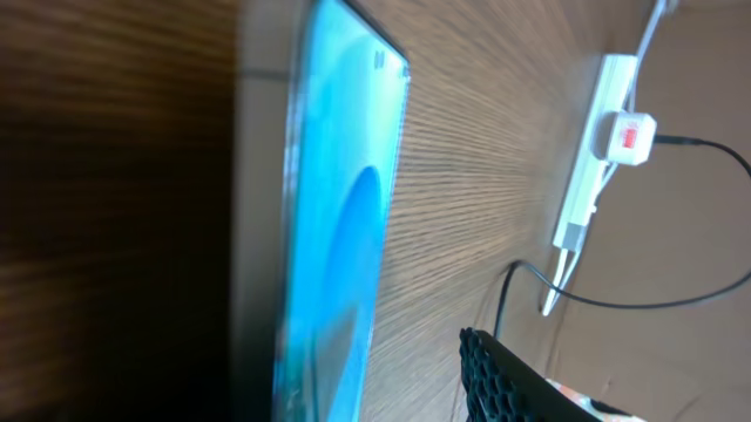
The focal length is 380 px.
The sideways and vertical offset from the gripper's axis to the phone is 0.7 cm left and 6.5 cm up.
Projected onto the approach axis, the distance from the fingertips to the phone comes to 1.4 cm.
